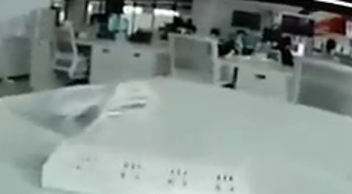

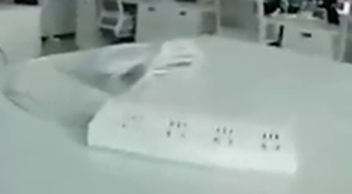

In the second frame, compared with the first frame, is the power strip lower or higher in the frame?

Higher

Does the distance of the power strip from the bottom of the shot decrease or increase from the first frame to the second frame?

Increase

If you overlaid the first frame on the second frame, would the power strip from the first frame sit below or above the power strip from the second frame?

Below

